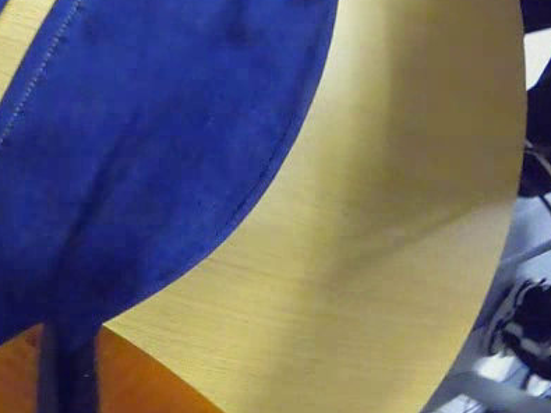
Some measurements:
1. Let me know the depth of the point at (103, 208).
Looks like 7.0 in.
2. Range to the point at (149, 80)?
That's 7.6 in.
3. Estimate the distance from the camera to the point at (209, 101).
Depth: 7.9 in.
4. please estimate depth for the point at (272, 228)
Approximately 8.2 in.
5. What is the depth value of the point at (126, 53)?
7.5 in from the camera.
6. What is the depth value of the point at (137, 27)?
Its depth is about 7.5 in.
